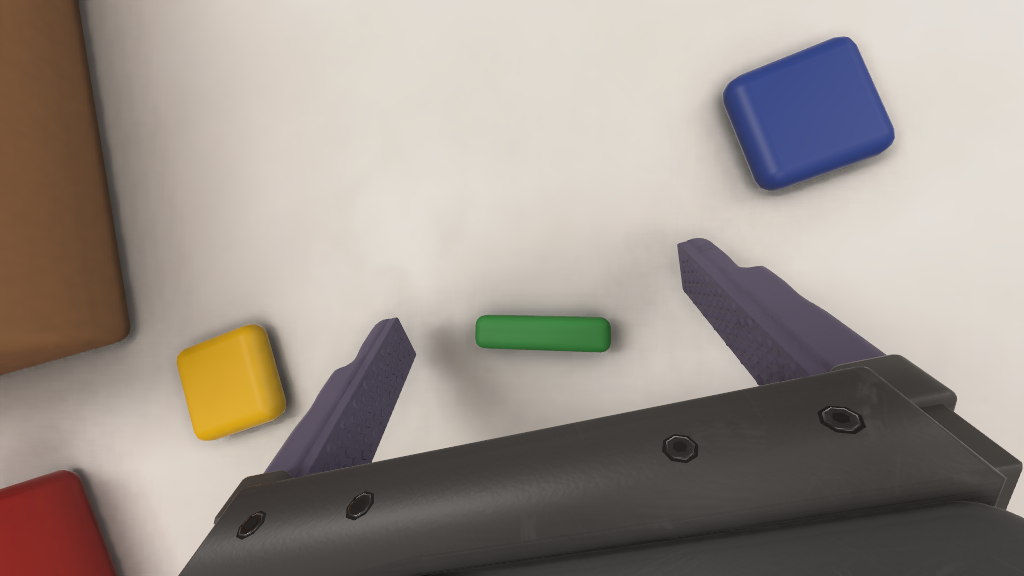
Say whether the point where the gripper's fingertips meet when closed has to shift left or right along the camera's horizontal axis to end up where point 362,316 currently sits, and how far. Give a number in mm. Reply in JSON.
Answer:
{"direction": "left", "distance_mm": 81}

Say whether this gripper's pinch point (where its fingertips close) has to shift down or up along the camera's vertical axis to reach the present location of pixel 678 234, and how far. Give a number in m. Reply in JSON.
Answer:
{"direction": "up", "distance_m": 0.028}

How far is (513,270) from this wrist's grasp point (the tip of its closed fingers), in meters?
0.027

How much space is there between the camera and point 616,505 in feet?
0.164

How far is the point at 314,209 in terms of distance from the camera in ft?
0.630

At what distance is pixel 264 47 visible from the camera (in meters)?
0.201

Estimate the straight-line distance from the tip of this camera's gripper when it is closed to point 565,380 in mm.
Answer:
40

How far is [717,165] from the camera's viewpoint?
0.160m

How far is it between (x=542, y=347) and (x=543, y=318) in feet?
0.038

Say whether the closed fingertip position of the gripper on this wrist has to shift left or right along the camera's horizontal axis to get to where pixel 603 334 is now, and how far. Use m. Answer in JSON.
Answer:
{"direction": "right", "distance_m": 0.027}

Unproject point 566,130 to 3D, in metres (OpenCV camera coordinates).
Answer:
(0.024, -0.070, 0.171)

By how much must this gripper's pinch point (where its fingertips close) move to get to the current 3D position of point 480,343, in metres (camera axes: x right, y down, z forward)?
(-0.022, 0.017, 0.008)

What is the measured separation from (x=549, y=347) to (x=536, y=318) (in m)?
0.013

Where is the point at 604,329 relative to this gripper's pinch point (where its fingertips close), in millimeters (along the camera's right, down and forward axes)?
(27, 10, -1)

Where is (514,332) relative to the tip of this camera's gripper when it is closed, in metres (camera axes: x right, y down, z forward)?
(-0.008, 0.012, 0.005)

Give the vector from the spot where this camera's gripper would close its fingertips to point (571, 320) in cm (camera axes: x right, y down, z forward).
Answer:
(1.4, 0.7, 0.2)

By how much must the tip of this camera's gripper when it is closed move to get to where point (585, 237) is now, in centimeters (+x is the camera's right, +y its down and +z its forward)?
(2.3, -2.8, 1.6)

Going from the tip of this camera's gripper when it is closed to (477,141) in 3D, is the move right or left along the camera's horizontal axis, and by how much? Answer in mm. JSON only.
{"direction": "left", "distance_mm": 25}

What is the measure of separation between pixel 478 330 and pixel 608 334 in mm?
53

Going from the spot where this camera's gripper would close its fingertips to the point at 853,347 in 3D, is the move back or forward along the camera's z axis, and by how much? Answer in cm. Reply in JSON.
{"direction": "back", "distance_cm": 7.7}
